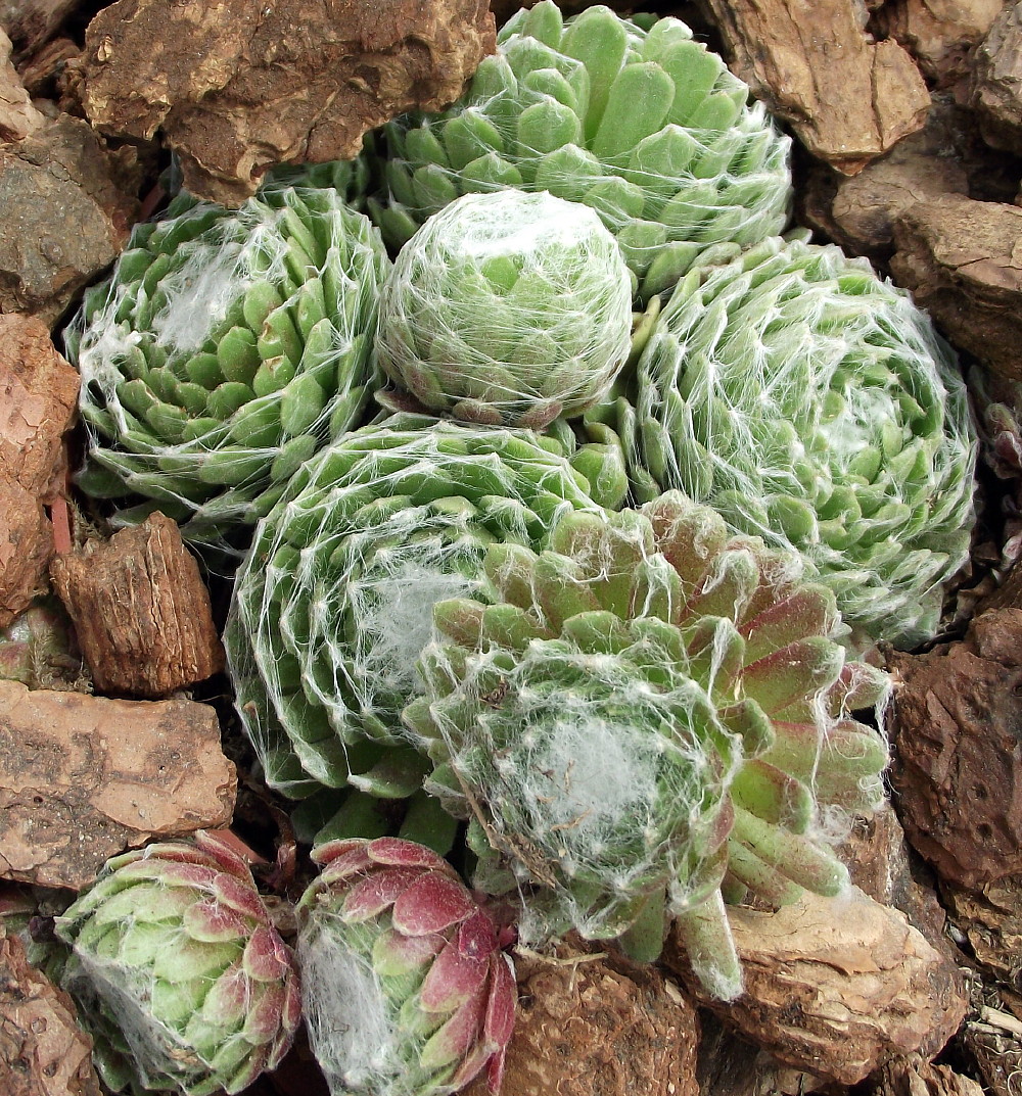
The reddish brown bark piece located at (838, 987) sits 0.162 m from the camera.
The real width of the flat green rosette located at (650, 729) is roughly 0.045 m.
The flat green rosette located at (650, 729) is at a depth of 0.143 m.
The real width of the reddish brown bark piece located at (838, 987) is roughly 0.020 m.
